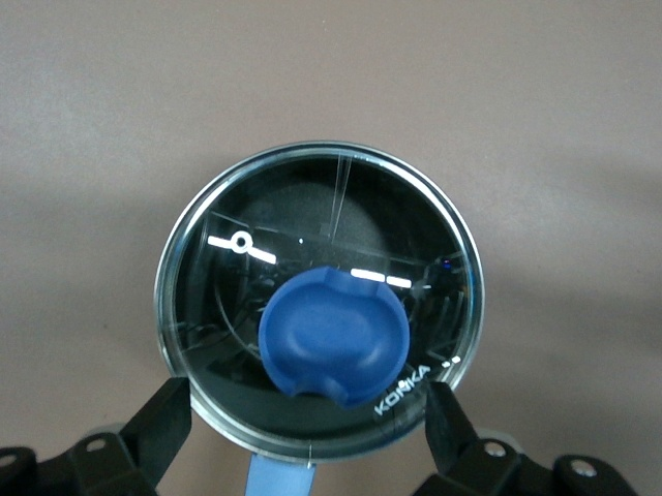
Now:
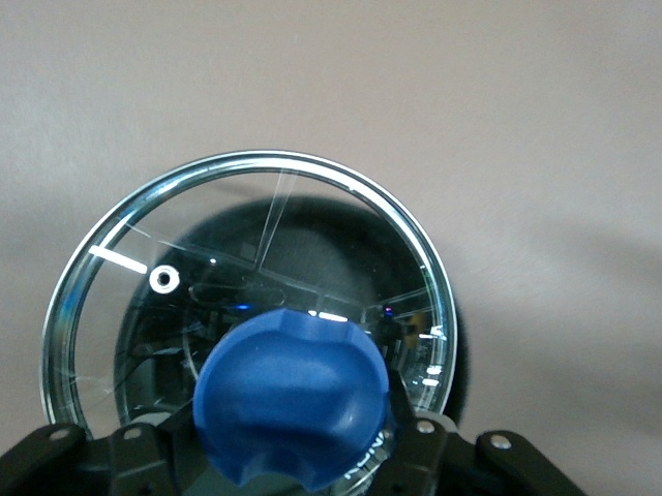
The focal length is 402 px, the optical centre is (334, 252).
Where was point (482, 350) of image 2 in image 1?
[489, 283]
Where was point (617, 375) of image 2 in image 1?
[618, 301]
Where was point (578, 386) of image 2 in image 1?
[582, 313]
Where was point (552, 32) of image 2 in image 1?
out of view
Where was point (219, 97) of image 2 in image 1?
[225, 52]
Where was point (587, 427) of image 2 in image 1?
[590, 350]
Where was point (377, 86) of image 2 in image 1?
[377, 31]
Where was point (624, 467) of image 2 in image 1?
[624, 384]
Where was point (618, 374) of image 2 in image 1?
[619, 300]
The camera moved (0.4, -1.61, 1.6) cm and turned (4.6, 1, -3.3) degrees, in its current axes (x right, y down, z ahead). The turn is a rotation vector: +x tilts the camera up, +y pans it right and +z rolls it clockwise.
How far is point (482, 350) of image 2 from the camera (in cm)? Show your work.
Same point in image 1: (489, 283)
Lens distortion: small
With the camera's turn undone = (489, 283) rotated by (-4.6, -1, 3.3) degrees = (480, 324)
Shift in y = 324 - 350 = -26 px
Pixels from centre = 324 - 252 = 72 px
Depth = (focal length * move down - pixels from centre * move ahead) / shift = (402 * (-1.61) - 72 * 1.6) / (-26) = (-647.22 - 115.2) / (-26) = -762.42 / (-26) = 29.3 cm
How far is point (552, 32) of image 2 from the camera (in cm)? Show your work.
Same point in image 1: out of view, so can't triangulate
Depth: about 28.4 cm
